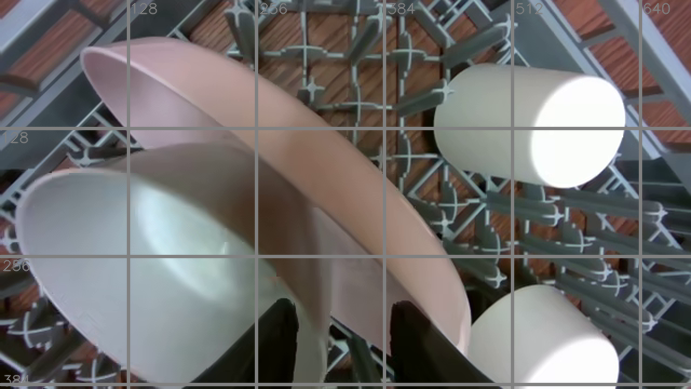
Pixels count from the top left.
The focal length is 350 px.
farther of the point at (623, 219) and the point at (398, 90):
The point at (623, 219)
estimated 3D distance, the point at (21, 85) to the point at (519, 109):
10in
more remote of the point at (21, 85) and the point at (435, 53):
The point at (435, 53)
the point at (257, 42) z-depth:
9in
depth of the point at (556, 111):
7in
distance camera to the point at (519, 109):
7in
